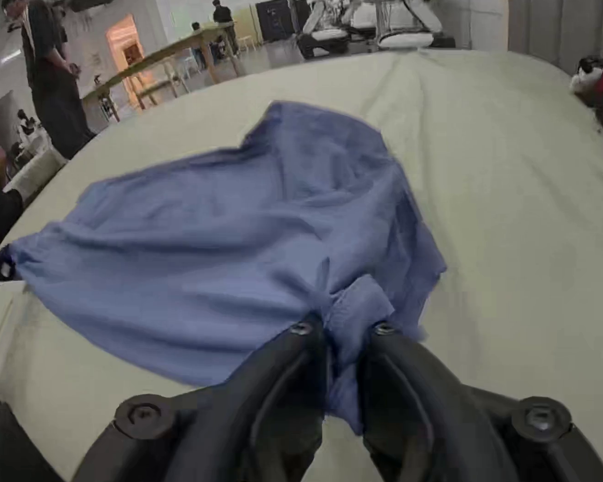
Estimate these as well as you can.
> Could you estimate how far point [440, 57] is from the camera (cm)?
About 57.3 centimetres.
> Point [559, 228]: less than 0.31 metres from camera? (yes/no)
yes
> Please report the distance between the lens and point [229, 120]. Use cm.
Point [229, 120] sits about 50.9 centimetres away.
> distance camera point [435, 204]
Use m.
It's about 0.220 metres away.
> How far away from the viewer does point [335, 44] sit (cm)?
Its depth is about 276.1 centimetres.
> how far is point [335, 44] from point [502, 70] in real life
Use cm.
~319.2 centimetres
